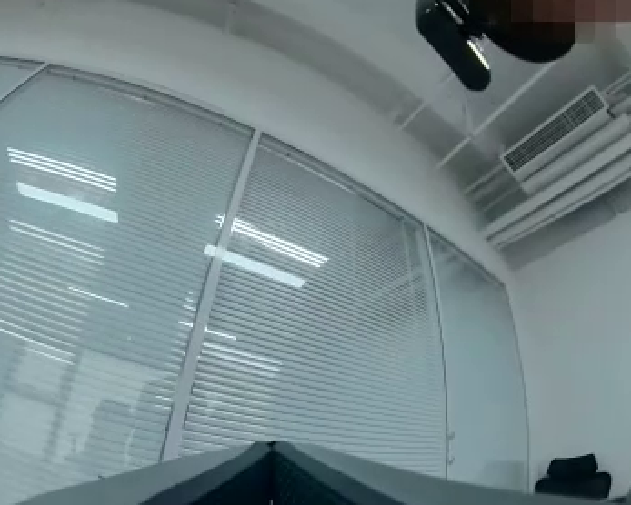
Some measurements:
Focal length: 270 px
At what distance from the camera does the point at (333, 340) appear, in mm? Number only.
916
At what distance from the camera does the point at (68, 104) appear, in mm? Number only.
837
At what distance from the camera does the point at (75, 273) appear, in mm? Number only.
577
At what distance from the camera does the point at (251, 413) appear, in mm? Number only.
642
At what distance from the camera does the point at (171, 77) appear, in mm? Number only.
1222
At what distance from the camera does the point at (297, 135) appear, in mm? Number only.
1466
